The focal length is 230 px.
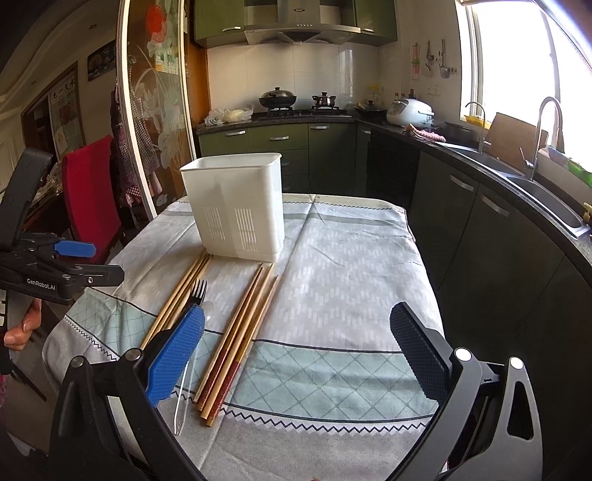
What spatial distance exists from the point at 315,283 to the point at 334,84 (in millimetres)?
2248

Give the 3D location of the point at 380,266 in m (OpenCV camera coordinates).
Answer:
(0.136, 0.034, 0.339)

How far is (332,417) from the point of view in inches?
6.68

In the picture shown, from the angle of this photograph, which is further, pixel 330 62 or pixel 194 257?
pixel 330 62

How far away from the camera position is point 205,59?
1.506 metres

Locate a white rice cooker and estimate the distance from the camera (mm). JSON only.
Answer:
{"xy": [409, 111], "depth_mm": 1161}

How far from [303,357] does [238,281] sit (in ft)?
0.504

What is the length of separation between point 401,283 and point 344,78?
7.485 ft

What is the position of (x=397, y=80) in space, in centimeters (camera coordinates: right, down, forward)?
(94.7, -150.7, 152.8)

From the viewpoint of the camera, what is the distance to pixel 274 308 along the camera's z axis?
28.4 centimetres

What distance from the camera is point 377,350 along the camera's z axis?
0.226 metres

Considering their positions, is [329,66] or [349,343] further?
[329,66]

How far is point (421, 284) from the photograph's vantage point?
0.981ft

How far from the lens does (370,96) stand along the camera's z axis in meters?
1.889

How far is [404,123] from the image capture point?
4.001 ft

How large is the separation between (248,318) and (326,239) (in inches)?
7.93

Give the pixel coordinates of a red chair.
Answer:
(90, 192)

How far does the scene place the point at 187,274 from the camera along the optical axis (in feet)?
1.106

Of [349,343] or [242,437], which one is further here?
[349,343]
